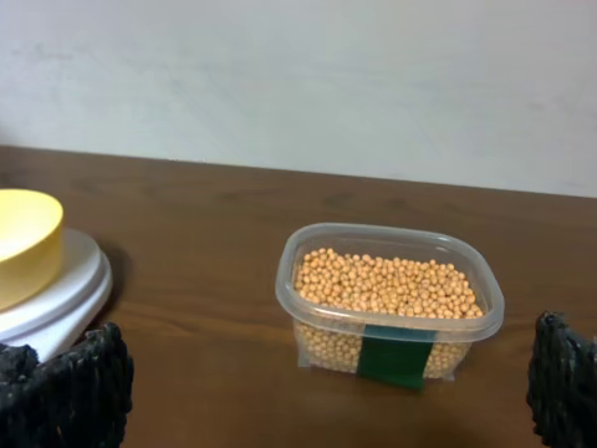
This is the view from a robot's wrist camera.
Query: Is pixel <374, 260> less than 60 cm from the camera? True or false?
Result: True.
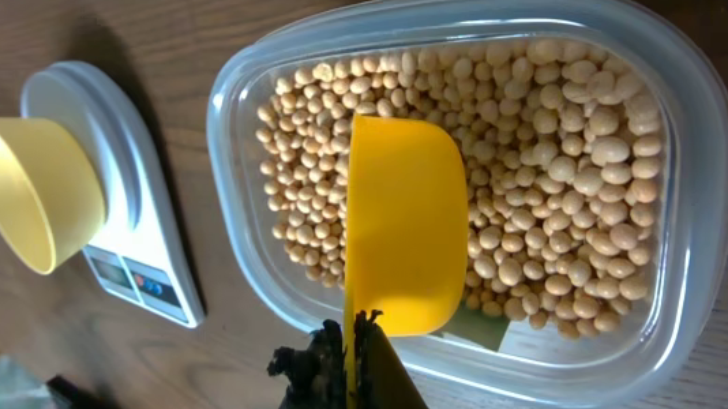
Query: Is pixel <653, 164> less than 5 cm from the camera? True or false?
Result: False.
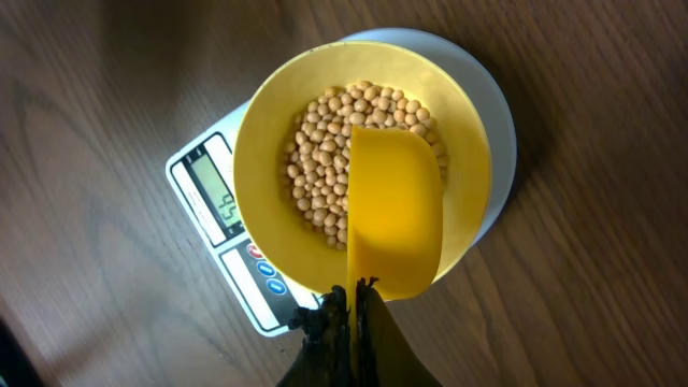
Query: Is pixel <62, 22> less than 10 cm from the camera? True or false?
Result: False.
